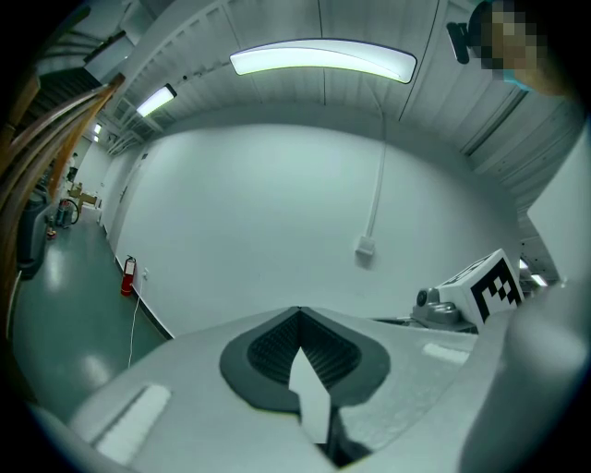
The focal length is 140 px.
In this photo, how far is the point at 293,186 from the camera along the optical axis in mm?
859

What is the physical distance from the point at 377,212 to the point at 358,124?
790 mm

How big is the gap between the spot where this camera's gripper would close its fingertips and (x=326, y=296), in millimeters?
667

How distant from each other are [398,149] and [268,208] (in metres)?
1.05

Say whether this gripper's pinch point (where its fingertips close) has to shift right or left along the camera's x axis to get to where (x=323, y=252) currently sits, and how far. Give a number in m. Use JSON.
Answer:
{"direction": "right", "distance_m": 0.139}

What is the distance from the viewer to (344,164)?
0.83 metres

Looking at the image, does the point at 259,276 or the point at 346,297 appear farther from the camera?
the point at 259,276

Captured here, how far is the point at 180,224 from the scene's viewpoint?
0.97 m

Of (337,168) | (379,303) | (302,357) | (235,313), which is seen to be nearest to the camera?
(302,357)

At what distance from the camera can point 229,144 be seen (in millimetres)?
1052

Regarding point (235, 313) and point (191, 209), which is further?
point (191, 209)

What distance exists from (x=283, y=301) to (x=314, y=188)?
27.23 inches

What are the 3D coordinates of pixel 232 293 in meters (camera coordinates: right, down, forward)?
(-0.399, 0.342, 0.788)

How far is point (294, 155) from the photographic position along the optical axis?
0.91 metres

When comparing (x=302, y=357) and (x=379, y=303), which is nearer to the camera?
(x=302, y=357)

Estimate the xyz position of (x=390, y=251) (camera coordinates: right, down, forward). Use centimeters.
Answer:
(52.2, 7.6, 69.4)

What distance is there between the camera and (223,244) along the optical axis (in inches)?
33.81

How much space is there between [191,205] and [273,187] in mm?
729

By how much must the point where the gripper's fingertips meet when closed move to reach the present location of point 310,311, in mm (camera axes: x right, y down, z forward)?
(2, 2, -13)

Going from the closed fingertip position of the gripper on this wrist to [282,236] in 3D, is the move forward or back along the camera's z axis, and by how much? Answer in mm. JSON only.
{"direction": "forward", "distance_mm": 695}

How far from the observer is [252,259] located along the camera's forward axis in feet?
2.65

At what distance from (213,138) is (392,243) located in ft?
5.92

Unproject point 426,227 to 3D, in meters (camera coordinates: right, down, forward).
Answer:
(0.798, -0.065, 0.678)

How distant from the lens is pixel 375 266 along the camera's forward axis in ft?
2.27

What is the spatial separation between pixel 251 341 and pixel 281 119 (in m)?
1.47

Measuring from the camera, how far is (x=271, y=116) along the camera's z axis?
1046 millimetres

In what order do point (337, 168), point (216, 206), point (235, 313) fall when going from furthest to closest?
point (216, 206) > point (337, 168) > point (235, 313)
